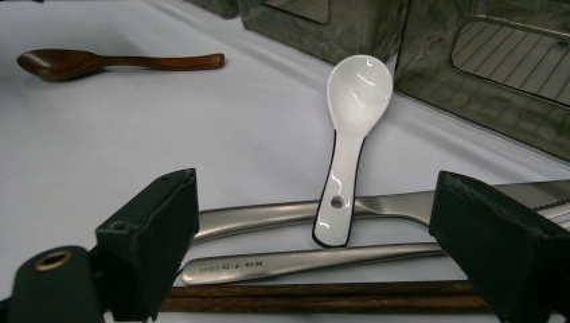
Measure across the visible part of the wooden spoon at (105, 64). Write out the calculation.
True size ~ 17.6 cm
Edge pixels: (20, 64), (222, 64)
Size in the image = 222 - 20 = 202 px
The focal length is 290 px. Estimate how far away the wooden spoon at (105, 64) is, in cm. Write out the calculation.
Depth = focal length * true size / size in the image = 290 * 17.6 / 202 = 25.3 cm
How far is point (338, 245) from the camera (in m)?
0.133
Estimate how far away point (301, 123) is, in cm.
19.4
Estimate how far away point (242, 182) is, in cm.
16.6
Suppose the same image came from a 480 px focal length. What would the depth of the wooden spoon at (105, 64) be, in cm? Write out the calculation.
Depth = focal length * true size / size in the image = 480 * 17.6 / 202 = 41.8 cm
